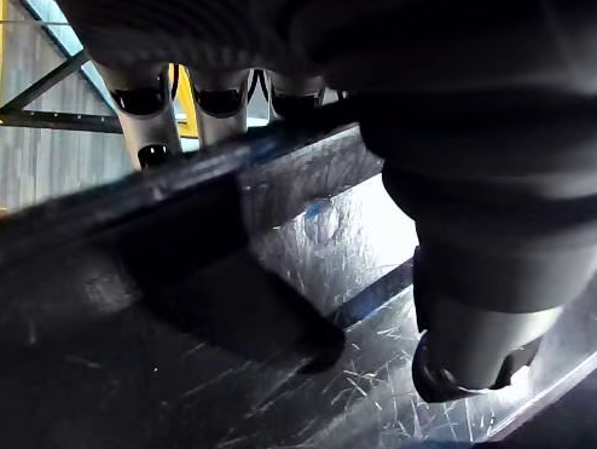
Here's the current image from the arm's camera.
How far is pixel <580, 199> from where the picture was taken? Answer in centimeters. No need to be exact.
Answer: It's 6 cm away.
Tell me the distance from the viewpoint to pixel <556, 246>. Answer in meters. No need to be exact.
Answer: Somewhere near 0.07 m.
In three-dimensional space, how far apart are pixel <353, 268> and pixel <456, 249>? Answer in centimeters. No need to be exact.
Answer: They're about 5 cm apart.
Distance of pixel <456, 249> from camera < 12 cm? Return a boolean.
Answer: True
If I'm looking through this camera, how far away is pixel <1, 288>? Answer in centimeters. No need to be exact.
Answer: 11 cm.
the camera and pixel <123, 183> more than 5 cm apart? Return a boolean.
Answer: True
